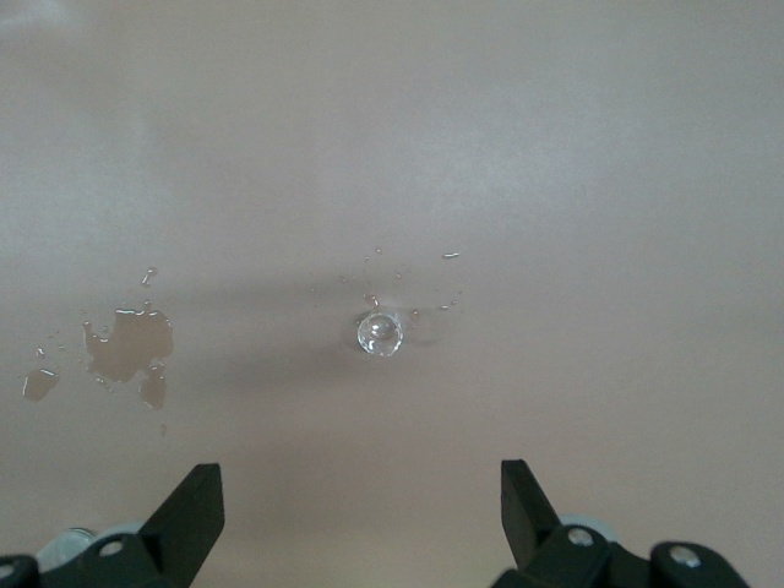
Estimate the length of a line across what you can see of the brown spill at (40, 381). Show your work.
True span ≈ 4.6 cm
Opposite edges: (31, 399), (46, 370)
Apparent span = √((46 − 31)² + (399 − 370)²) = 33 px
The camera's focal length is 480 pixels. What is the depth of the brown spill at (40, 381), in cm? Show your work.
Depth = focal length × true span ÷ apparent span = 480 × 4.6 ÷ 33 = 66.9 cm
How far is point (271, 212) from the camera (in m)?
0.59
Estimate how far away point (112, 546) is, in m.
0.10
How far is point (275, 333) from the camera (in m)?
0.61
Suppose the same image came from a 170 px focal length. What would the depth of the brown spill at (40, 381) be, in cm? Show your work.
Depth = focal length × true span ÷ apparent span = 170 × 4.6 ÷ 33 = 23.7 cm
